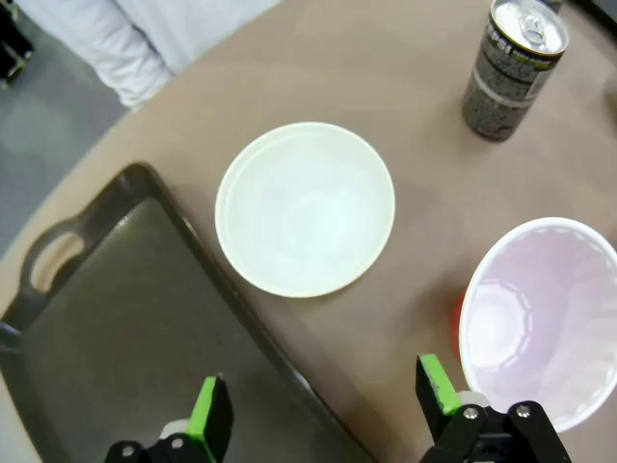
<question>To bring the red cup at <539, 318> to the bowl at <304, 207>, is the motion to the right or to the left in the image?</question>
<answer>left</answer>
<question>Should the bowl at <304, 207> go down or up in the frame in order to reach the red cup at <539, 318>?</question>
<answer>down</answer>
<question>I need to know whether the bowl at <304, 207> is narrow enough for fingers that open to 4.7 cm. Is it? True or false?</question>
<answer>false</answer>
